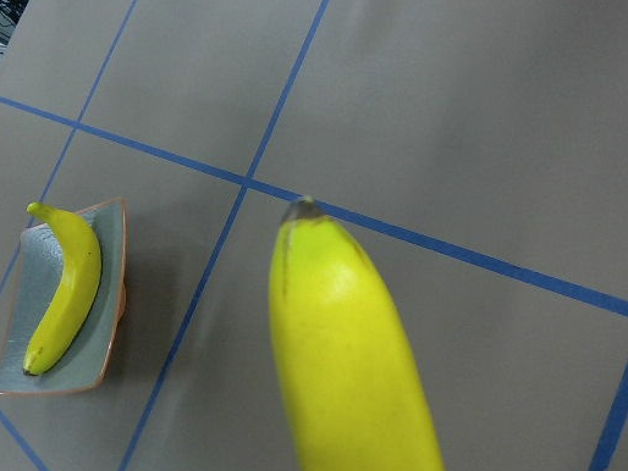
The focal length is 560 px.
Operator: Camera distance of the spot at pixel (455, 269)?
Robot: Close to 45.3 centimetres.
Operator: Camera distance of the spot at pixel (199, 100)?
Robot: Close to 70.7 centimetres.
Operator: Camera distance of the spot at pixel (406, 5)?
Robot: Close to 55.8 centimetres.
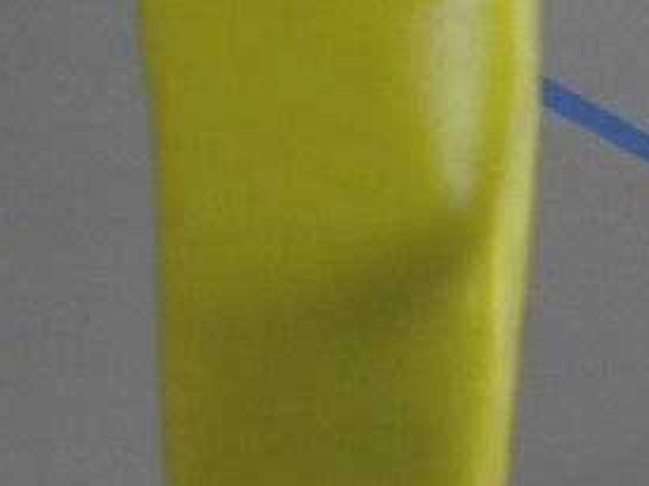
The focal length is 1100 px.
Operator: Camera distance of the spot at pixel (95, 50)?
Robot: Close to 34.0 centimetres.
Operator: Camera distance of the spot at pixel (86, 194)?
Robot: Close to 34.3 centimetres.
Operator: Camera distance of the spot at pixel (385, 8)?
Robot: Close to 11.1 centimetres.
